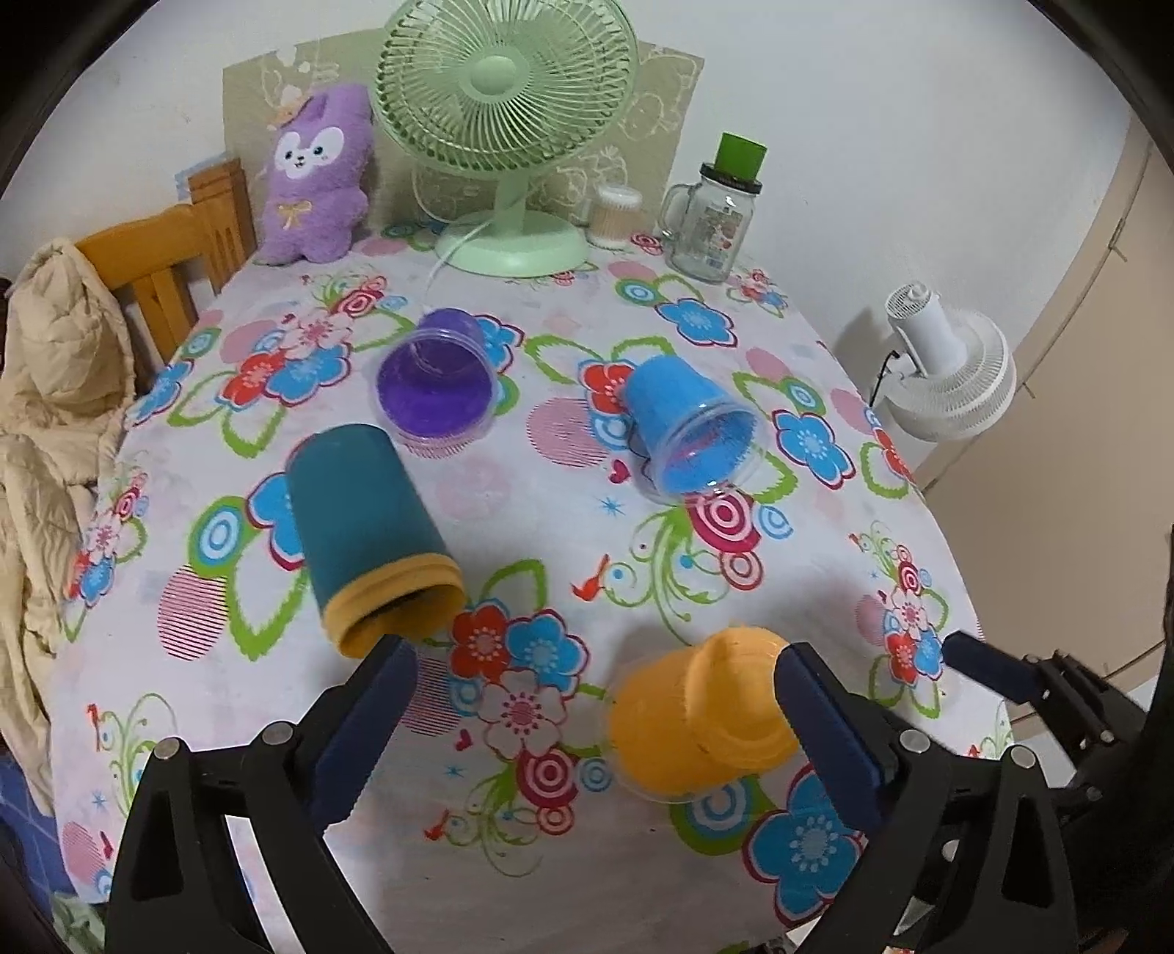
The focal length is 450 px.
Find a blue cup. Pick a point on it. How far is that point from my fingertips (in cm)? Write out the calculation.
Where the fingertips would meet: pixel (590, 629), depth: about 13.1 cm
Blue cup: pixel (662, 405), depth: about 25.1 cm
Ahead = object depth - fingertip depth = 25.1 - 13.1 = 12.0 cm
Right of the fingertips: about 4.1 cm
Down from the fingertips: about -9.6 cm
Straight-line distance = sqrt(ahead^2 + right^2 + down^2) = sqrt(12.0^2 + 4.1^2 + (-9.6)^2) = 15.9 cm
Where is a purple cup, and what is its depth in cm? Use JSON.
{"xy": [438, 382], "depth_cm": 29.6}
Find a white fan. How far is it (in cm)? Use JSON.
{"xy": [960, 389], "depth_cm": 53.8}
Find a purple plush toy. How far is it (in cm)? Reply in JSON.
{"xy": [315, 203], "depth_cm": 33.1}
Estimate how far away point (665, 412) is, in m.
0.246
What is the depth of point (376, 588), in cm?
15.7
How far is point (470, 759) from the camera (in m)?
0.177
